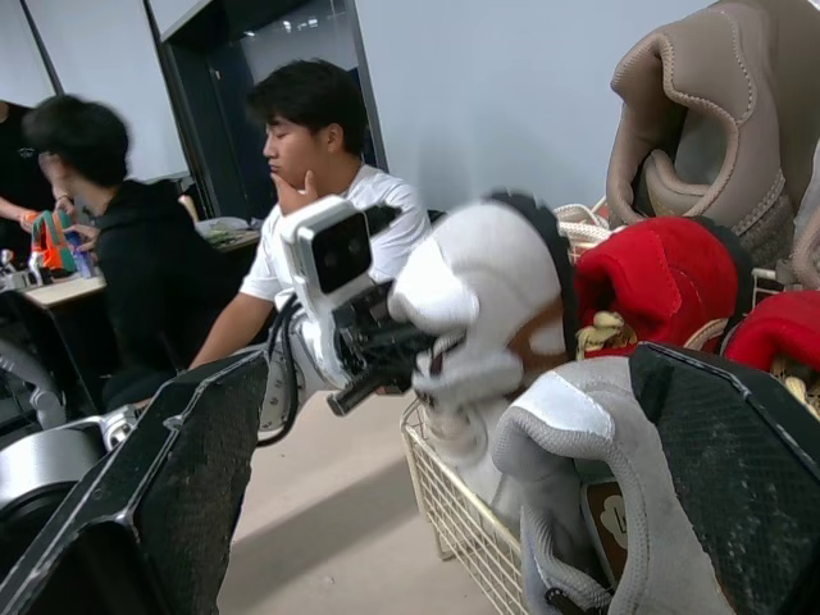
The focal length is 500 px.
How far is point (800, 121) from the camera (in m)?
0.206
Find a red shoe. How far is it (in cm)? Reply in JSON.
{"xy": [668, 281], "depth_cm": 18.8}
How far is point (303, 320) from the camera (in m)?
0.326
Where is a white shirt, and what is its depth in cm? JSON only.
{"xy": [372, 186], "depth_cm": 91.7}
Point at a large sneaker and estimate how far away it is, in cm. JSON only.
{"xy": [696, 150], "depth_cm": 24.6}
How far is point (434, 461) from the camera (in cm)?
25.8
